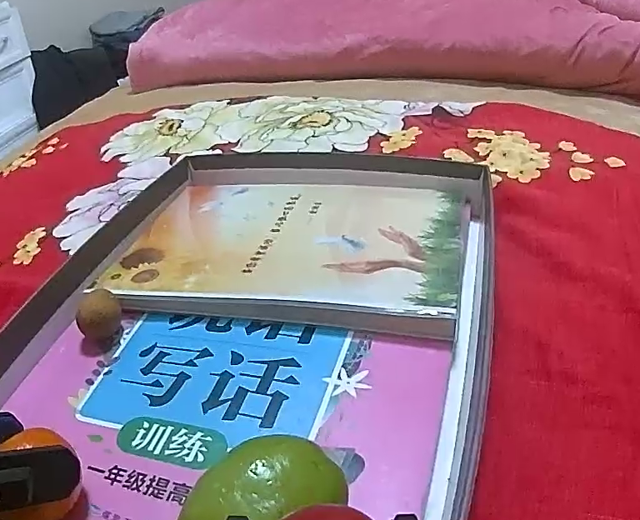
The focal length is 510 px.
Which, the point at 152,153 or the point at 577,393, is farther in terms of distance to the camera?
the point at 152,153

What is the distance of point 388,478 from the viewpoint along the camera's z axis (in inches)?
6.60

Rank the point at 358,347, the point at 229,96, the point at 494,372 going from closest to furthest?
1. the point at 494,372
2. the point at 358,347
3. the point at 229,96

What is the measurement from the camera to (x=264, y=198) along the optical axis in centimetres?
34.9

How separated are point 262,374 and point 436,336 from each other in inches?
3.14

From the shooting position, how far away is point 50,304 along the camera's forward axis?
0.257 m

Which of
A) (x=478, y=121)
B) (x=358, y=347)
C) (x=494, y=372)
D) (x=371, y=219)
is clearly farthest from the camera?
(x=478, y=121)

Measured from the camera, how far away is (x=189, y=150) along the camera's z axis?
45.4cm

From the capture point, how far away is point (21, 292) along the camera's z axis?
297 millimetres

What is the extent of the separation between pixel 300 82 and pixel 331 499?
25.18 inches

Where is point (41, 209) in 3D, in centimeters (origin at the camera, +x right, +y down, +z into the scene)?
(-24.3, -5.8, 40.7)

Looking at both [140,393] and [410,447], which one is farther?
[140,393]

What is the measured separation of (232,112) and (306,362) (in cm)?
37.3

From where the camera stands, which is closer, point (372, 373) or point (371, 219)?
point (372, 373)

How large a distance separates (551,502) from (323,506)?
9.5cm

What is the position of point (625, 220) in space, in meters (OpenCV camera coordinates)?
(0.193, -0.037, 0.287)

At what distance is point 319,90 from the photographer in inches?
25.08

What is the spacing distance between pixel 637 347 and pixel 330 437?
0.149m

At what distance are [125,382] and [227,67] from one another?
24.40 inches

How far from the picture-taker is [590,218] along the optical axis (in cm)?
29.3

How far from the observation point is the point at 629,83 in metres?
0.573

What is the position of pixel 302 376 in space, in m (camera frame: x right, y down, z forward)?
(-0.007, 0.050, 0.214)

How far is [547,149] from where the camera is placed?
380mm
